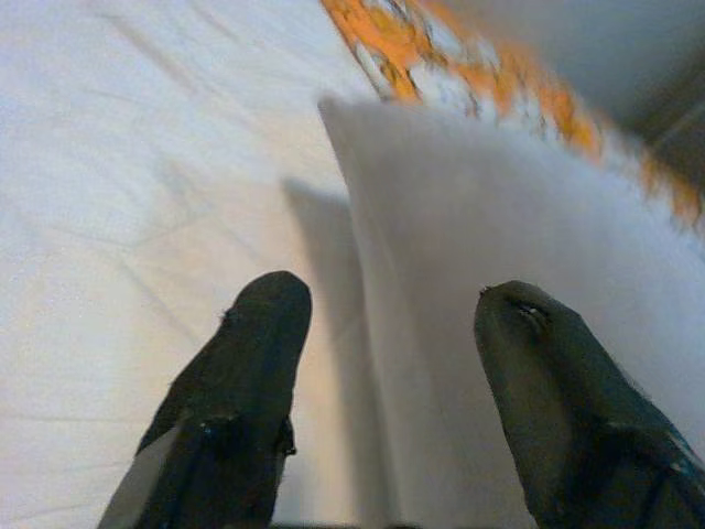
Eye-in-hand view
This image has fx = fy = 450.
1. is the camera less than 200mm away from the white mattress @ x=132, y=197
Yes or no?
No.
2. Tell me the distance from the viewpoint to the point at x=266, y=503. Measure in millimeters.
Approximately 72mm.
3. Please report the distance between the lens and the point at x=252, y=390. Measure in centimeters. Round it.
Approximately 7cm.
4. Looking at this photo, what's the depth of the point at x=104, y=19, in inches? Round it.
Approximately 15in.
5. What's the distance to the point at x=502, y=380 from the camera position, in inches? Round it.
Approximately 3in.
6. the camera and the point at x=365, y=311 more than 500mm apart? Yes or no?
No.
